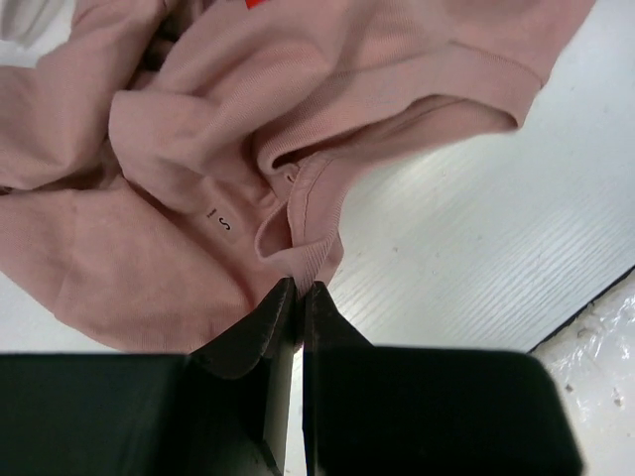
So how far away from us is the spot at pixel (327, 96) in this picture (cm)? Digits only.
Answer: 14.8
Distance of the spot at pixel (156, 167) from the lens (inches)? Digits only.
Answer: 5.8
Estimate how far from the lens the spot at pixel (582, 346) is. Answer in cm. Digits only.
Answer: 23.8
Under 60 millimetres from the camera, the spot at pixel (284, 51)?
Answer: no
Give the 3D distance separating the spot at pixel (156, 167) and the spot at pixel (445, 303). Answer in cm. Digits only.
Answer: 17.1
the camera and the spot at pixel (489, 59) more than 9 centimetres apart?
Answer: yes
